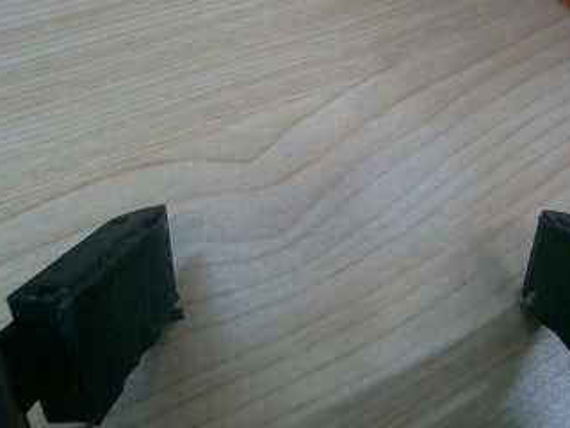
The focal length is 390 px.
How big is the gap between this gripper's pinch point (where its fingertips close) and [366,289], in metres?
0.023

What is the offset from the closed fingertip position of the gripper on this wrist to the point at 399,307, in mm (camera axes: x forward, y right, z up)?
(11, 19, -23)

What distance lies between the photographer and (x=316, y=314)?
0.124m

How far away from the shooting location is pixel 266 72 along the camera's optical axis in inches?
6.22

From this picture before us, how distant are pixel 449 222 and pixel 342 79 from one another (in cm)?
7.1

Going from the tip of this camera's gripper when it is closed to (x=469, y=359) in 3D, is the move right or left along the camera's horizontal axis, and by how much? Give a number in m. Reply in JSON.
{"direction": "right", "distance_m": 0.039}

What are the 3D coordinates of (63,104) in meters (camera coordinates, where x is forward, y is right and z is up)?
(0.154, -0.084, 0.042)

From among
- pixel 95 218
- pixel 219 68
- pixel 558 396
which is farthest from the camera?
pixel 219 68

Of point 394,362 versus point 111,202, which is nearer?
point 394,362

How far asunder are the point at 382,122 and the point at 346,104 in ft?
0.052

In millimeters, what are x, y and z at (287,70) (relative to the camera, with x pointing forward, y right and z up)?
(158, 1, 59)

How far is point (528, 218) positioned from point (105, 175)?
0.150 meters

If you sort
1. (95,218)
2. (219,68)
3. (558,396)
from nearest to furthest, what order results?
(558,396) < (95,218) < (219,68)

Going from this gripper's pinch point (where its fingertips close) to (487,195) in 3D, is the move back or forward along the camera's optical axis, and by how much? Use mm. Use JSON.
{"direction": "forward", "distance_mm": 24}

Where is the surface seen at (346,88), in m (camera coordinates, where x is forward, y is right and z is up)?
(0.155, 0.025, 0.051)

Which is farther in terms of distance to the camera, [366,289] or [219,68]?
[219,68]

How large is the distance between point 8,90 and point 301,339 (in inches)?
5.75

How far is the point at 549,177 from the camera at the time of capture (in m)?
0.138

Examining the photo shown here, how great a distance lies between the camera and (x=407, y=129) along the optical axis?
0.483 feet

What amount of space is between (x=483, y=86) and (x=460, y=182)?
4.8 cm

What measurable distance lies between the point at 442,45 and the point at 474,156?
0.055 m

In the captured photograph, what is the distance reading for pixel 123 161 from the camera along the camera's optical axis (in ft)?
0.472

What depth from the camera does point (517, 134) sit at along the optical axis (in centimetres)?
14.5

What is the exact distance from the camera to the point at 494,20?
0.547ft

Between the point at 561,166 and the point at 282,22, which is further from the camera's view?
the point at 282,22

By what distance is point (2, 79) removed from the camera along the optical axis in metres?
0.158

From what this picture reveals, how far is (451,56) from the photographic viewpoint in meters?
0.160
